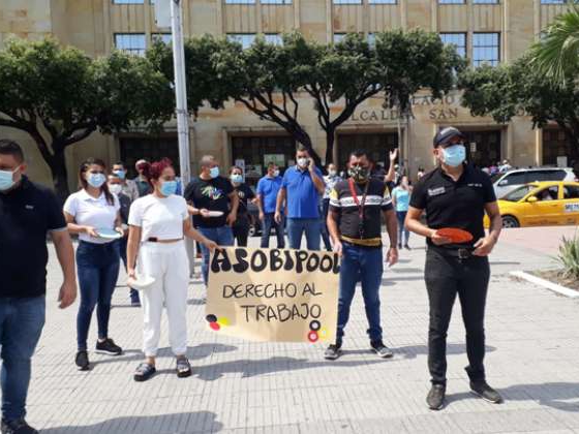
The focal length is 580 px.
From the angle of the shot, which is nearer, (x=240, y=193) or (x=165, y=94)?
(x=240, y=193)

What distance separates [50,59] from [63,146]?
153 inches

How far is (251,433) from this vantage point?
12.9 ft

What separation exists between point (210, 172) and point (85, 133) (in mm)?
17154

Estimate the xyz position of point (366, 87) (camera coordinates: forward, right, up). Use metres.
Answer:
(22.90, 3.05, 5.14)

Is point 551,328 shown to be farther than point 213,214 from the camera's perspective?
No

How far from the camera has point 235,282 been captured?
5528mm

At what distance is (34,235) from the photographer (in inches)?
148

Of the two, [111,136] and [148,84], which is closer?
[148,84]

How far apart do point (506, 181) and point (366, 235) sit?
16.3 meters

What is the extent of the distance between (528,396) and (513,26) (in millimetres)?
30422

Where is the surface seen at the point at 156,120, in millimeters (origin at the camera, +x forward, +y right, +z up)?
(23742, -5353, 3904)

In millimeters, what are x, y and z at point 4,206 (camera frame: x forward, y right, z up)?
(3664, -1753, 67)

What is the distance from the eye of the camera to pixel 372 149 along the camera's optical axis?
31798 millimetres

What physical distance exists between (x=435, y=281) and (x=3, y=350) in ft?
9.78

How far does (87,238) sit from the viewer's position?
544cm

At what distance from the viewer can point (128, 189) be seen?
9260 millimetres

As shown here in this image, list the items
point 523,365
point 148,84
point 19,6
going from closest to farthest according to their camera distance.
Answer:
point 523,365 → point 148,84 → point 19,6

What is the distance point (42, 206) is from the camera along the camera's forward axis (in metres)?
3.81

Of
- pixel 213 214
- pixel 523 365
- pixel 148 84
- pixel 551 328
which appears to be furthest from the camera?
pixel 148 84

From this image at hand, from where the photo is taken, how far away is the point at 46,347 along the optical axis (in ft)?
20.2

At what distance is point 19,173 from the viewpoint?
3708mm

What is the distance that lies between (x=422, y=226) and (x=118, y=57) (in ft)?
63.9
